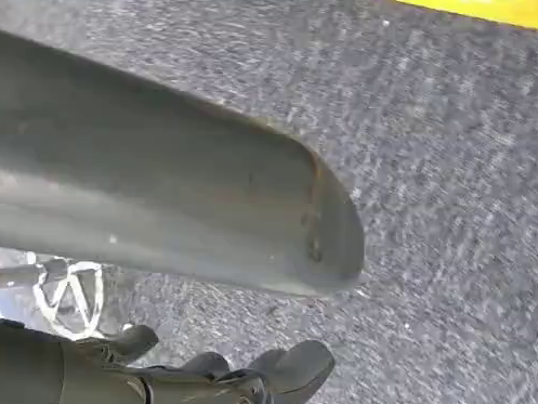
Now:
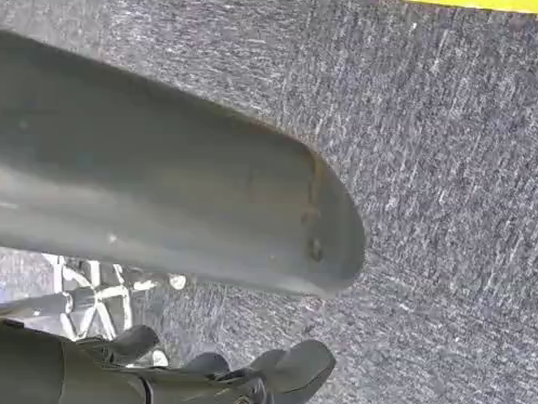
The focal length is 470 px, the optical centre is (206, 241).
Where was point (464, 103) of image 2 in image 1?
[427, 102]
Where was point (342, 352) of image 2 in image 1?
[302, 333]
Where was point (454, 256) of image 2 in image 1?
[409, 247]
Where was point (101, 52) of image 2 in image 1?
[82, 23]
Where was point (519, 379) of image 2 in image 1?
[458, 364]
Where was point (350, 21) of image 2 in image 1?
[326, 12]
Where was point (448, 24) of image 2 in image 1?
[417, 24]
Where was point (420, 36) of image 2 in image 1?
[391, 33]
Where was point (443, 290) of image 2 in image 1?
[397, 279]
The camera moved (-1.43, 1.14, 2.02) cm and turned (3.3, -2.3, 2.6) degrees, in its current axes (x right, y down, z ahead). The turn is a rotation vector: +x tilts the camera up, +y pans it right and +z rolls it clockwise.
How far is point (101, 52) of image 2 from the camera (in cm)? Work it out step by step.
Match in image 1: (82, 23)
Lens distortion: small
Without the rotation = (82, 23) rotated by (-3.3, 2.3, -2.6) degrees = (96, 62)
Disparity in y = 62 - 52 = 10 px
Pixels from centre = 62 - 241 = -179 px
Depth = (focal length * move down - pixels from centre * move ahead) / disparity = (470 * 1.14 - (-179) * 2.02) / 10 = (535.8 - (-361.58)) / 10 = 897.38 / 10 = 89.7 cm
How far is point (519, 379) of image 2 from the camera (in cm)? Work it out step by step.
Match in image 1: (458, 364)
Lens distortion: small
Without the rotation = (458, 364) rotated by (-3.3, 2.3, -2.6) degrees = (494, 384)
Disparity in x = 494 - 519 = -25 px
Pixels from centre = 494 - 206 = 288 px
Depth = (focal length * move right - pixels from centre * move ahead) / disparity = (470 * (-1.43) - 288 * 2.02) / (-25) = (-672.1 - 581.76) / (-25) = -1253.86 / (-25) = 50.2 cm
